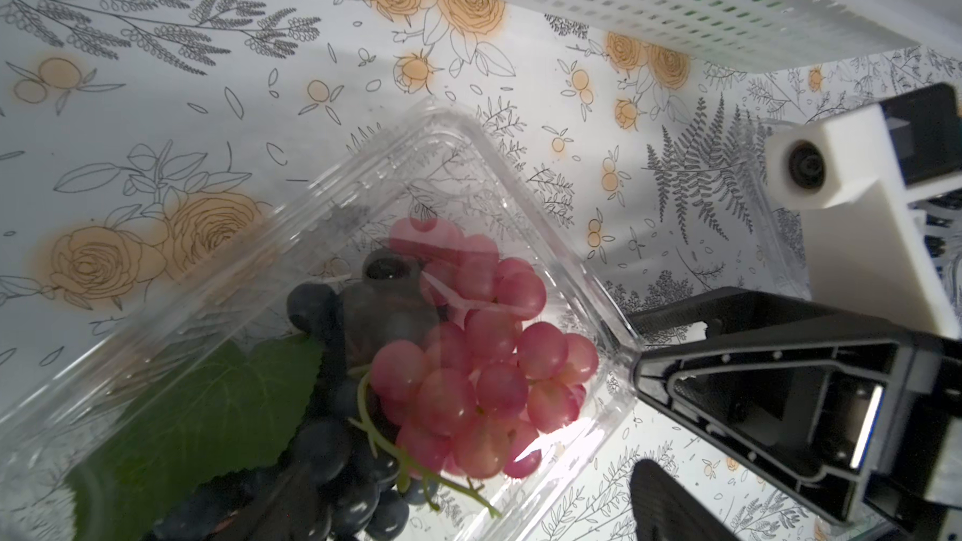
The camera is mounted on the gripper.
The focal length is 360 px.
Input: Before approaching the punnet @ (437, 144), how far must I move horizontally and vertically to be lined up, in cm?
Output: left: 1.6 centimetres and up: 5.9 centimetres
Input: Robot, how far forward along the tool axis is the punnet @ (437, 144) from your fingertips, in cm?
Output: approximately 13.5 centimetres
